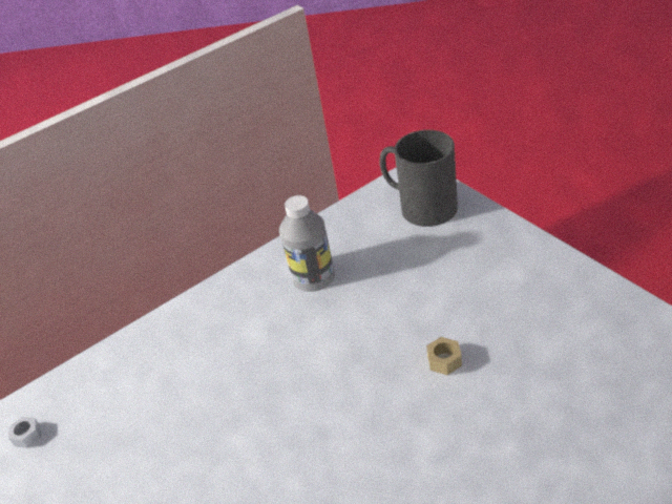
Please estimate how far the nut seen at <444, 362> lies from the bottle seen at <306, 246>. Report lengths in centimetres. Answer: ~23.5 centimetres
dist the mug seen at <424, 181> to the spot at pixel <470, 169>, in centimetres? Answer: ~122.2 centimetres
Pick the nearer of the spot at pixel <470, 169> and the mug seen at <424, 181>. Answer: The mug seen at <424, 181>
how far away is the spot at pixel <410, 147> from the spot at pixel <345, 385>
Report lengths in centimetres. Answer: ~37.7 centimetres
